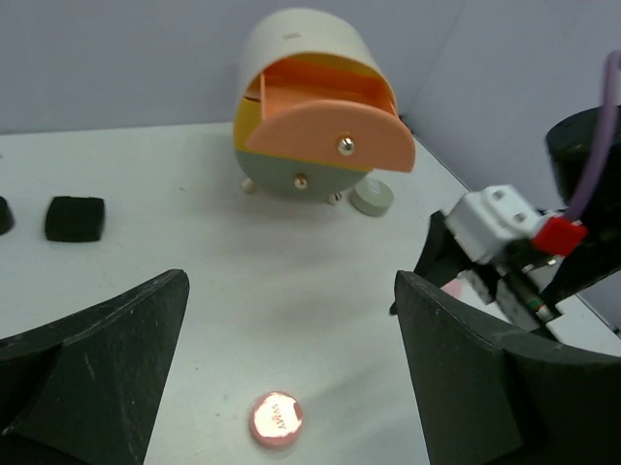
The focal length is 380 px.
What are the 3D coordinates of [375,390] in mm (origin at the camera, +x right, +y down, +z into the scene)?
(89, 190, 466)

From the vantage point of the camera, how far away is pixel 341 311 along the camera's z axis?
530mm

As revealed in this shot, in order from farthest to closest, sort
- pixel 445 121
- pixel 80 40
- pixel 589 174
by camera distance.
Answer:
pixel 445 121
pixel 80 40
pixel 589 174

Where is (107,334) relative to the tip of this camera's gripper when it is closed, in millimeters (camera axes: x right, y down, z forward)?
(-42, 7, -58)

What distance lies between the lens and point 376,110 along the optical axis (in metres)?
0.407

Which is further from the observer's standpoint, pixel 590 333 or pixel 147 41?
pixel 590 333

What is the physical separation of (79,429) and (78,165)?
1.949ft

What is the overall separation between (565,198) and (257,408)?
1.123ft

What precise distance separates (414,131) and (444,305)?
0.987m

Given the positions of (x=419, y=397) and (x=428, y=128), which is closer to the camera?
(x=419, y=397)

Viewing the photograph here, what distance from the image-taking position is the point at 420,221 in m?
0.714

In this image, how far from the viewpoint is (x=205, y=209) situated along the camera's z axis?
0.587m

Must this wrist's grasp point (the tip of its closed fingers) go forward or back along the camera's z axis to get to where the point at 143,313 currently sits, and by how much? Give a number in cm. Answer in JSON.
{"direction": "back", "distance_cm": 3.8}

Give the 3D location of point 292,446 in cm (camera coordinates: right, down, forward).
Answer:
(-1.1, 22.2, 39.9)

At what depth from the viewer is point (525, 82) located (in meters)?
0.759

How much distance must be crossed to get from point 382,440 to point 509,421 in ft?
1.366

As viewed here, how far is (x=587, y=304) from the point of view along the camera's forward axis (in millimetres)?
728

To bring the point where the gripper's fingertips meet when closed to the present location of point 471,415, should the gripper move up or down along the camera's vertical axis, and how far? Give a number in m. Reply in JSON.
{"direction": "down", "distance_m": 0.022}

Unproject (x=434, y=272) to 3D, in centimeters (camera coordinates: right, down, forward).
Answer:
(11.5, 3.2, 33.5)

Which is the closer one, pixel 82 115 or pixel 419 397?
pixel 419 397

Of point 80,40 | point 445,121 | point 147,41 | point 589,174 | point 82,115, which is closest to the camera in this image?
point 589,174

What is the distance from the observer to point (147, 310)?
11.4 centimetres

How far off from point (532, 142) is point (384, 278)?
0.461 meters

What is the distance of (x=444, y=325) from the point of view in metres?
0.096

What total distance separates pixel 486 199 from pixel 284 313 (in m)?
0.330

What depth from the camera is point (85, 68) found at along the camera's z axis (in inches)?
22.16

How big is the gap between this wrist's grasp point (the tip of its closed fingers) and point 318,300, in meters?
0.390
